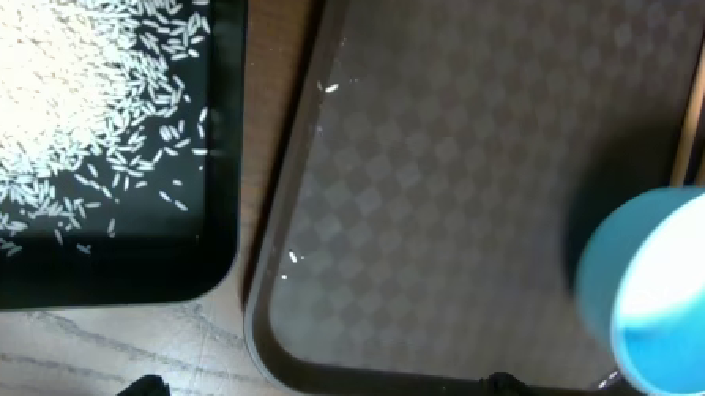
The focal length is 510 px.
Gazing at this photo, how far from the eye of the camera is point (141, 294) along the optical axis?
0.203m

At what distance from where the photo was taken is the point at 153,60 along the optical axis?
21.7cm

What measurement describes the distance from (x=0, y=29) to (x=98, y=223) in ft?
0.282

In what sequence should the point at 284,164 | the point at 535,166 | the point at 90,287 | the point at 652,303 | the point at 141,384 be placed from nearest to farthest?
the point at 141,384
the point at 90,287
the point at 284,164
the point at 535,166
the point at 652,303

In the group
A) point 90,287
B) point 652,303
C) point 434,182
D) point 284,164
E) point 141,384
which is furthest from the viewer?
point 652,303

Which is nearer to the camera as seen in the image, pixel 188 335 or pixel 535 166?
pixel 188 335

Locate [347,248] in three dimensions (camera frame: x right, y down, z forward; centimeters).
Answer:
(-0.3, 2.7, 26.9)

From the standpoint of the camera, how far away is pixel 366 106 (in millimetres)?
257

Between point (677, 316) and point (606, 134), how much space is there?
12.4 cm

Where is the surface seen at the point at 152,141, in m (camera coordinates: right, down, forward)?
(-0.089, -0.025, 0.223)

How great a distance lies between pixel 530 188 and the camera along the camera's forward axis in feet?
0.993

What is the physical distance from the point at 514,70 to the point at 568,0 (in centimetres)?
4.8

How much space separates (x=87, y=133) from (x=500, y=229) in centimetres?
22.2

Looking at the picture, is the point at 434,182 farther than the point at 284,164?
Yes

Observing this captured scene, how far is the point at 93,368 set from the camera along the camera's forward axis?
0.771 feet

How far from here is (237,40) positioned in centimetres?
21.5

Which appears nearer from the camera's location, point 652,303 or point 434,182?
point 434,182

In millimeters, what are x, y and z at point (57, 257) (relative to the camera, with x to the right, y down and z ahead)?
(-130, 26, 216)

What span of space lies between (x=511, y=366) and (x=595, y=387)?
7.6cm

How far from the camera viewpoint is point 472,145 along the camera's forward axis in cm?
28.3

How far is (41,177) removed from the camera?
0.210m

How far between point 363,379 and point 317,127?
0.469ft

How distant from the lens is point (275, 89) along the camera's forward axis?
0.241 m
